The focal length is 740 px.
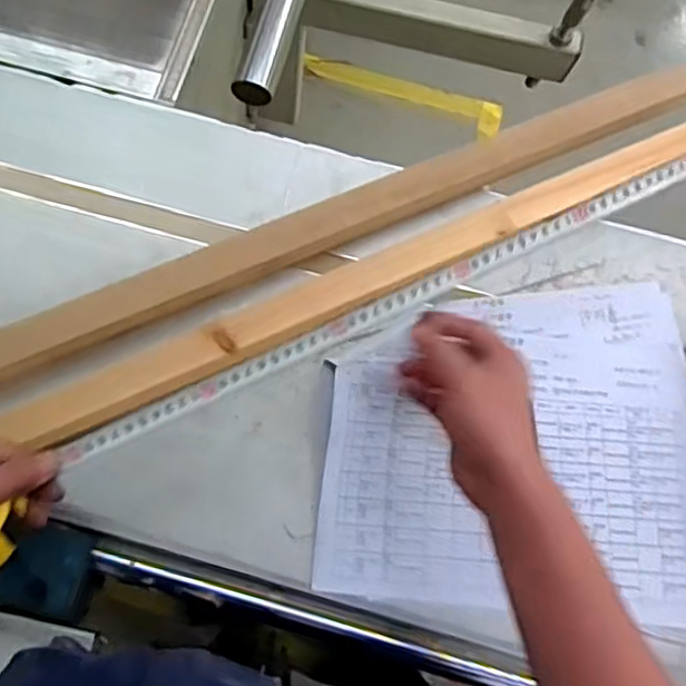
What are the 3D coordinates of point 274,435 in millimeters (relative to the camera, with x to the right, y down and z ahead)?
(-58, 72, 615)

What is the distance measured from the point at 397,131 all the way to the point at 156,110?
114.9 centimetres

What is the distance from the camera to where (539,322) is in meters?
0.65

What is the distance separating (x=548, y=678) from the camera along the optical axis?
428 mm

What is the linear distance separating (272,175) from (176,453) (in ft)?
0.85

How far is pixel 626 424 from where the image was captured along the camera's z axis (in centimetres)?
64.3

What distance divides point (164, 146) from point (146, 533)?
34.4 centimetres

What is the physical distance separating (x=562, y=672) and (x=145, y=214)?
18.06 inches

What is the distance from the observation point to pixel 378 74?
1670 mm

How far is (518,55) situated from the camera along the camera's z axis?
3.472ft

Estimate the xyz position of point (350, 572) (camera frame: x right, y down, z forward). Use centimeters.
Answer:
(0.2, 17.1, 59.8)

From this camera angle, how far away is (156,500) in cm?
60.6

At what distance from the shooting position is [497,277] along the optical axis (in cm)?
65.5

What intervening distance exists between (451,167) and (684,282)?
23.1 cm

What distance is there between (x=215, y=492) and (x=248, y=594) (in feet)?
0.26

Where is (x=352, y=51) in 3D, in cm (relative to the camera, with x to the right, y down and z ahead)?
(1.9, -67.4, 163.7)

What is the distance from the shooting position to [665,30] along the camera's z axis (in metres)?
1.79

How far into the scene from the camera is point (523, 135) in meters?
0.66
